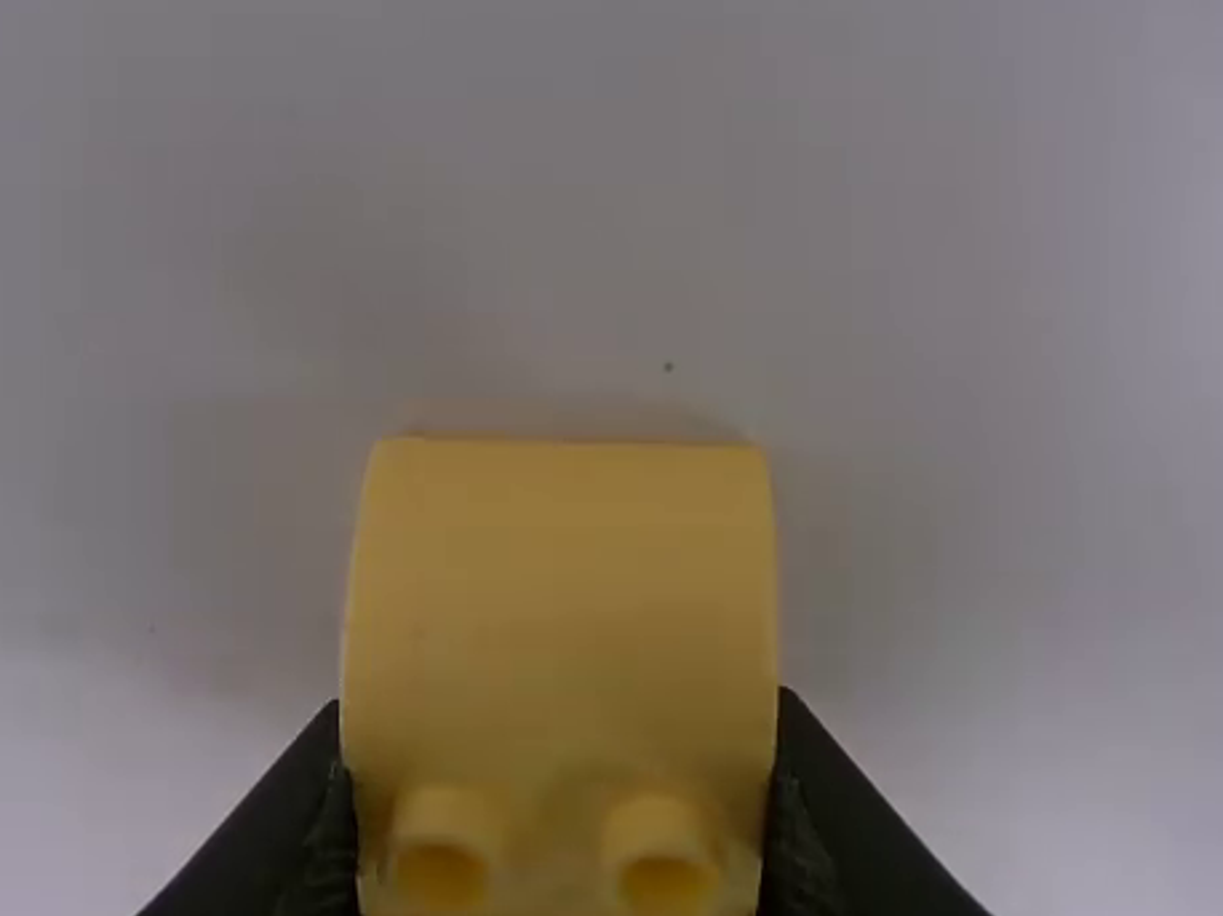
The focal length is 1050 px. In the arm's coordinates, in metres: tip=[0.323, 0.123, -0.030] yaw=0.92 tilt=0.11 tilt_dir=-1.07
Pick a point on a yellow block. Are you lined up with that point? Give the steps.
Yellow block: pixel (564, 596)
Spot straight below the gripper: (563, 751)
Gap right in the image ~ 0.000 m
Gap up in the image ~ 0.024 m
Image right, in the arm's axes = (cos(yaw), sin(yaw)) = (cos(0.92), sin(0.92)) = (0.606, 0.796)
Image up, in the arm's axes = (-sin(yaw), cos(yaw)) = (-0.796, 0.606)
Move = gap right * image right + gap up * image up = 0.000 * (0.606, 0.796) + 0.024 * (-0.796, 0.606) = (-0.019, 0.015) m
New position = tip + move = (0.323, 0.123) + (-0.019, 0.015) = (0.304, 0.138) m
Length of the move = sqrt((-0.019)**2 + 0.015**2) = 0.024 m
Lined up (within 0.02 m)? 0.024 >= 0.02, so no
